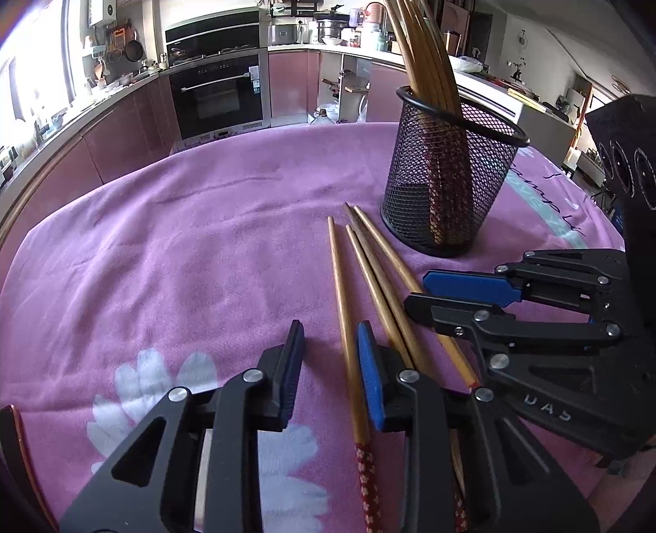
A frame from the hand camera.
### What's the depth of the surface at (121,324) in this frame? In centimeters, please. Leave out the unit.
11.5

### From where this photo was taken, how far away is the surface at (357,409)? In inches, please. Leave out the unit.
3.9

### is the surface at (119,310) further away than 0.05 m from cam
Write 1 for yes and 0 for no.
1

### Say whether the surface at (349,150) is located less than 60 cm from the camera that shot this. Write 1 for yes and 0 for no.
1

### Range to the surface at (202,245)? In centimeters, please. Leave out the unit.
15.6

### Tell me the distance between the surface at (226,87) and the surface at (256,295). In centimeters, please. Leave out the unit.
215.5

